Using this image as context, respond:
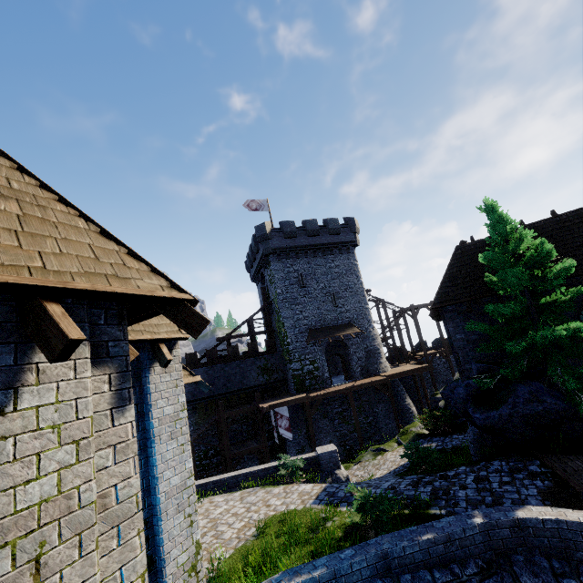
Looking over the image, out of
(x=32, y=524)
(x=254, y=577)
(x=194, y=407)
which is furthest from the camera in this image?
(x=194, y=407)

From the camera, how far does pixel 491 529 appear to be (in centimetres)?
637

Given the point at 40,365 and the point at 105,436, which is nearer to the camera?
the point at 40,365

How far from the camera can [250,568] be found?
666cm

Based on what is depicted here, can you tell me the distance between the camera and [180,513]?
6.38m

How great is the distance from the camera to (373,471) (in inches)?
659

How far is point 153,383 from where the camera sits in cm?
665

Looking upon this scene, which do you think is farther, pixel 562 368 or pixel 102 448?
pixel 562 368

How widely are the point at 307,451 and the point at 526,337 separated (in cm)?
1960

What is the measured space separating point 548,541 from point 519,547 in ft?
1.86

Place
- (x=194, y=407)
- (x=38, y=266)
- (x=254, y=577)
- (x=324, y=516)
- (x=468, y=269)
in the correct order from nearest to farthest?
1. (x=38, y=266)
2. (x=254, y=577)
3. (x=324, y=516)
4. (x=468, y=269)
5. (x=194, y=407)

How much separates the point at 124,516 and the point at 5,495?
120 cm

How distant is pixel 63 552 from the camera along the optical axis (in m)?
2.40

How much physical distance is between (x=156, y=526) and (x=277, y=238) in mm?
26191

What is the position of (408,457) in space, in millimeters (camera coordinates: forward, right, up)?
(14492, 5820, -8265)

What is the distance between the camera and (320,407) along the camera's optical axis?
26656mm

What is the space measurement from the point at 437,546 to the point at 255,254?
30.4 m

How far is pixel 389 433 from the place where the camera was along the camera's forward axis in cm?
2703

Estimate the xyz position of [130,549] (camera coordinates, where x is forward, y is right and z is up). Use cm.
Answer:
(298, -164, -264)

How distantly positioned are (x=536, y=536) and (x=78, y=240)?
32.8 ft

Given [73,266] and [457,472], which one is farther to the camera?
[457,472]

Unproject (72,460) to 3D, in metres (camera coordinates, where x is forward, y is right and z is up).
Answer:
(2.62, -1.97, -1.52)

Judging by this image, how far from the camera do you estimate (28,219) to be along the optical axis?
3.15 m
